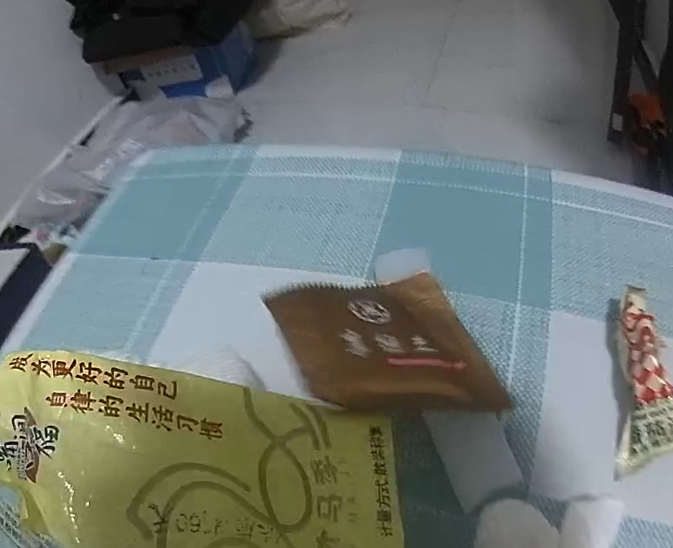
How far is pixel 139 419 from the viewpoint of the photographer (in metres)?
0.098

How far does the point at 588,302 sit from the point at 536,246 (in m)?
0.032

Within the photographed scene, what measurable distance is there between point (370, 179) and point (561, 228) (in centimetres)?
8.8

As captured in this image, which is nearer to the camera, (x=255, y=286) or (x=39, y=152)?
(x=255, y=286)

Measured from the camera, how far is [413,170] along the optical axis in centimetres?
24.9

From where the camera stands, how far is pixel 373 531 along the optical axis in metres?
0.105

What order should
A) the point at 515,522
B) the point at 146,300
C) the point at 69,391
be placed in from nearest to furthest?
1. the point at 69,391
2. the point at 515,522
3. the point at 146,300

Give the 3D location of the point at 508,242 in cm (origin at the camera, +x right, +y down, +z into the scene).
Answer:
(7.0, -1.6, 21.2)

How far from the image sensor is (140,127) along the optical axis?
3.194 feet

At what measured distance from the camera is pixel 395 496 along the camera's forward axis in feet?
0.370

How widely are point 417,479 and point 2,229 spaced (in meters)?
1.062

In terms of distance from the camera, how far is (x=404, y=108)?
1.118 metres

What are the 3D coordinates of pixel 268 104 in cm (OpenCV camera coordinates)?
(-14.0, -40.2, 121.2)

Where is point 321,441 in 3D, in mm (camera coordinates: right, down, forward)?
(-3, 36, 114)

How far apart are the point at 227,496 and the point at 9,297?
2.167 ft

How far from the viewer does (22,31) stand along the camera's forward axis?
0.935 metres

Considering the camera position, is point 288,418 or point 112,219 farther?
point 112,219

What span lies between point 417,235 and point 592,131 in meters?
0.973

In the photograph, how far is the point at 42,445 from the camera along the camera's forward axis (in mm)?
88

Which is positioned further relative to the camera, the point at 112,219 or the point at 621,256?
the point at 112,219

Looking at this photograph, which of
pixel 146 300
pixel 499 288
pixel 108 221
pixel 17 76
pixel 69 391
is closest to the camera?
pixel 69 391

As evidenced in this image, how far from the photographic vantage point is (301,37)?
148.4 cm

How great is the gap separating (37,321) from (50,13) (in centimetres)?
111.0
